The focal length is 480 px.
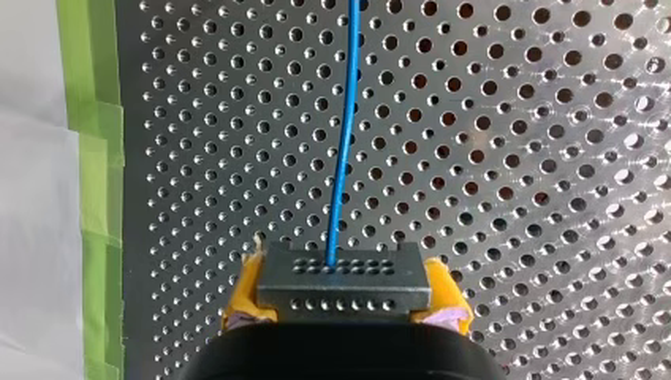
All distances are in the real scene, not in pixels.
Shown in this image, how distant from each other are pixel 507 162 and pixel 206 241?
0.729 feet

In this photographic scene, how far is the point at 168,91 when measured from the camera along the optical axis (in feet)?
1.10

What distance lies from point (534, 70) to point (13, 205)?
43.0cm

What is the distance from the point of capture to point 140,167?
1.184 ft

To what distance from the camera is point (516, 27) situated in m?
0.26

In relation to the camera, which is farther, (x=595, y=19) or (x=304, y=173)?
(x=304, y=173)

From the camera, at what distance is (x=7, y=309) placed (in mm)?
471

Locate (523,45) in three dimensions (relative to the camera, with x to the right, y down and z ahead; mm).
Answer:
(103, -87, 265)

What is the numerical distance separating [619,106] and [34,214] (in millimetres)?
448

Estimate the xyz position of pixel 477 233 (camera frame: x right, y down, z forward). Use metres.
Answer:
(0.089, 0.019, 0.304)

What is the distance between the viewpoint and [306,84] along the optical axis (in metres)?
0.31

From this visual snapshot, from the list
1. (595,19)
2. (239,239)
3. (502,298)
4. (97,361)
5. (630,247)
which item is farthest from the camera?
(97,361)

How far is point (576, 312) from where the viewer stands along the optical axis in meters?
0.30

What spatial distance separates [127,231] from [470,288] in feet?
0.88

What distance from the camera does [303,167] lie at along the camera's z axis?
0.32 meters

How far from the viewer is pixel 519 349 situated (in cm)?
31.5

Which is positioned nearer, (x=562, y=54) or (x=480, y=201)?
(x=562, y=54)

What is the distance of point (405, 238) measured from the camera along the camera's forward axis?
0.32 metres

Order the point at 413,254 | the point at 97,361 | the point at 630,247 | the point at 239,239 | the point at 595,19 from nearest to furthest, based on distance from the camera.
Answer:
the point at 413,254, the point at 595,19, the point at 630,247, the point at 239,239, the point at 97,361

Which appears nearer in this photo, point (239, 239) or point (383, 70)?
point (383, 70)

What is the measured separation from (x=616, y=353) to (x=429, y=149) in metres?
0.17

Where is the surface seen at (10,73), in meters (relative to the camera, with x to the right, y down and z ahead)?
(-0.257, -0.102, 0.375)

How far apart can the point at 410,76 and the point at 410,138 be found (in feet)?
0.12
